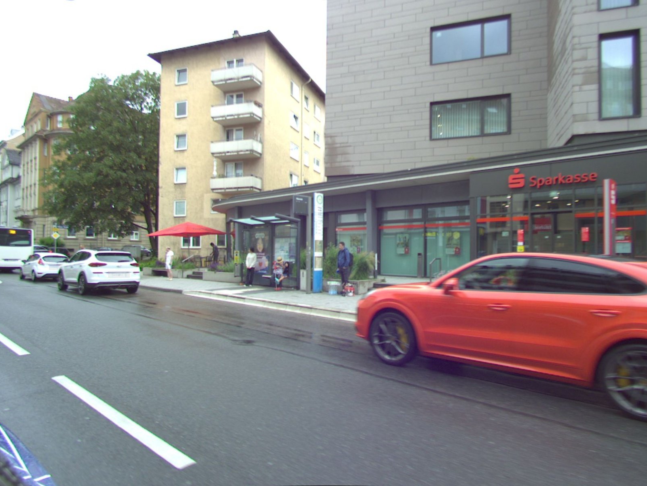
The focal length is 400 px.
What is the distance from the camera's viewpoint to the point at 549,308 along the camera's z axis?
440 centimetres

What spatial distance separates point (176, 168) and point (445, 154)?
937 inches

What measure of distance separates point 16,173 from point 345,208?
6618 centimetres

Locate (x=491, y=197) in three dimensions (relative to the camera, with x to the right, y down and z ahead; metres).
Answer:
(6.19, -1.61, 14.74)

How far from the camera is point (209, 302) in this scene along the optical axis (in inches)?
508

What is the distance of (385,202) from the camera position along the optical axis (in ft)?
58.9

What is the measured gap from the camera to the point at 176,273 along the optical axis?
871 inches

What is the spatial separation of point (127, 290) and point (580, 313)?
47.8 ft

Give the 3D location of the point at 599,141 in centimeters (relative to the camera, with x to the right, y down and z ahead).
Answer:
(861, -309, 1248)

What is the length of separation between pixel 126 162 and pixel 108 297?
26245 mm

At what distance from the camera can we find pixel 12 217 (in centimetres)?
6294

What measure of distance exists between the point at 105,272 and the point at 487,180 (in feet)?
44.0

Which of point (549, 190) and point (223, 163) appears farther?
point (223, 163)

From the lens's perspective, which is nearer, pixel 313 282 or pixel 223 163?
pixel 313 282

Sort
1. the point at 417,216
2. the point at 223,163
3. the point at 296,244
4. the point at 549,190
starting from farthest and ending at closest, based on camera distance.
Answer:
the point at 223,163 → the point at 417,216 → the point at 296,244 → the point at 549,190

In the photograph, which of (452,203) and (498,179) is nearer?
(498,179)

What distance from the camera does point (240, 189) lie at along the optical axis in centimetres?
3036

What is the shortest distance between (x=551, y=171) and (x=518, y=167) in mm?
1007

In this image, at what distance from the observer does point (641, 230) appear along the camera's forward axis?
11.1 m

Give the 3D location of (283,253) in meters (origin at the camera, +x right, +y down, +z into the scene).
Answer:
(-1.57, 0.39, 15.87)

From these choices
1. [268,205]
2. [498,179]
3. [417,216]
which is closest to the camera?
[498,179]

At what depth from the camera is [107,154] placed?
34.0 m

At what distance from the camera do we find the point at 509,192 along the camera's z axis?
13.5 metres
